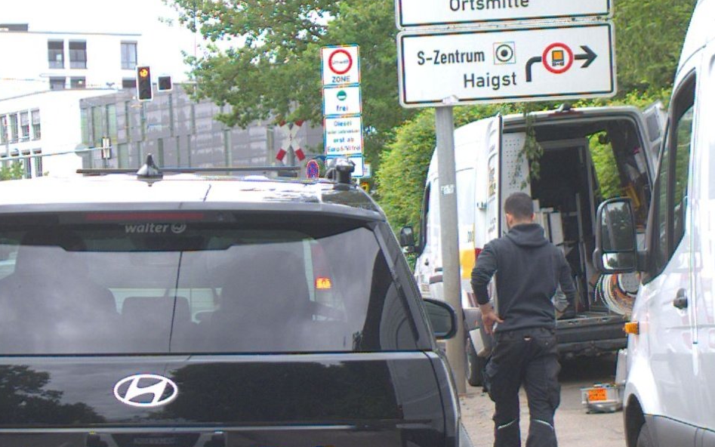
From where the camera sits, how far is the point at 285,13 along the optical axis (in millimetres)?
63939

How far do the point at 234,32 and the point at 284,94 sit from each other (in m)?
3.97

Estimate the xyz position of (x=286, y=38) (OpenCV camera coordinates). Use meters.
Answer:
(-1.86, -4.81, 67.63)

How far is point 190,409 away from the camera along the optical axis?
650 cm

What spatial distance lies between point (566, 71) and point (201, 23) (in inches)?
1584

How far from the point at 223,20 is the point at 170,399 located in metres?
58.1

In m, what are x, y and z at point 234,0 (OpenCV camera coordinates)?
(-3.01, -5.41, 63.13)

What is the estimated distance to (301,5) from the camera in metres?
64.3

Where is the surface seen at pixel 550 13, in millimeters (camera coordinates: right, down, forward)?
(1782, -1925, 24074)

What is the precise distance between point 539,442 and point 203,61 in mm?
51158

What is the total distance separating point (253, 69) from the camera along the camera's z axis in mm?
64935

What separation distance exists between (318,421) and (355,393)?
0.42 ft

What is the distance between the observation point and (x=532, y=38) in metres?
24.1

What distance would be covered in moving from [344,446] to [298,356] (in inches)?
10.6

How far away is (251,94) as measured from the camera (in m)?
66.2

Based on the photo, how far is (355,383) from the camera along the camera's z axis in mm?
6662

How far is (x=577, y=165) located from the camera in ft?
89.0

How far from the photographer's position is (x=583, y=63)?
78.9 ft
